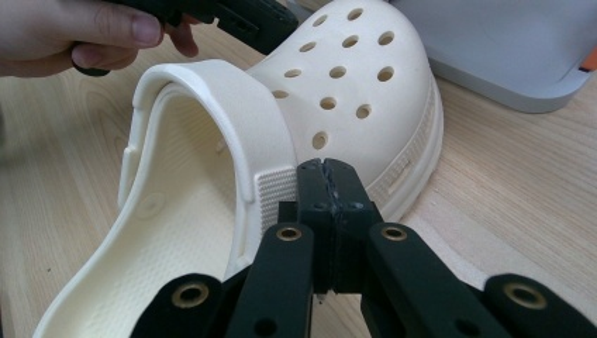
**Next: depth of the surface at 116,203 minus depth of the surface at 252,169.**
In this image, the surface at 116,203 is behind the surface at 252,169 by roughly 13.8 cm.

**Measured from the camera, is the surface at 397,244 farther than the surface at 373,27?**
no

**Depth of the surface at 121,233 from the viewer?**
From where the picture was taken, the surface at 121,233 is about 15.3 cm away.

**How far are the surface at 397,244 and the surface at 121,233 from each other?**
Measured point to point, the surface at 397,244 and the surface at 121,233 are 14.1 cm apart.

**Looking at this photo, what's the depth of the surface at 137,72?**
The depth of the surface at 137,72 is 30.5 cm.

**Please compute the straight-line distance between the surface at 16,106 and the surface at 116,203.**
The 3D distance between the surface at 16,106 and the surface at 116,203 comes to 22.5 cm.

**depth from camera for the surface at 16,106**
The camera sees the surface at 16,106 at a depth of 33.5 cm.

**How far do you reckon the surface at 137,72 is from the surface at 373,27?**
A straight line from the surface at 137,72 to the surface at 373,27 would be 24.8 cm long.

